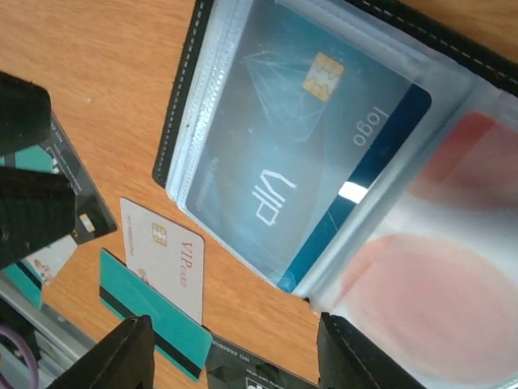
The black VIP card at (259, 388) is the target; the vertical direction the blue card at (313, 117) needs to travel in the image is down.
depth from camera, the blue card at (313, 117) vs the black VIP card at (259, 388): closer
